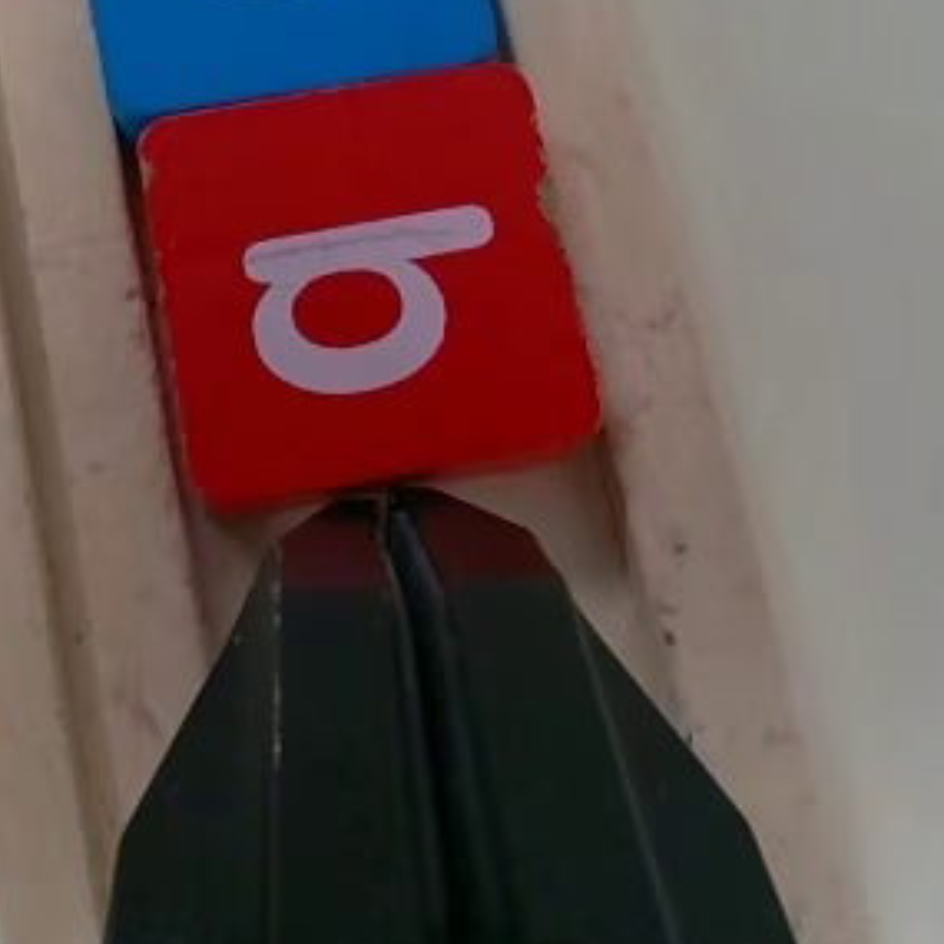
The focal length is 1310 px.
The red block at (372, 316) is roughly 29 mm across.
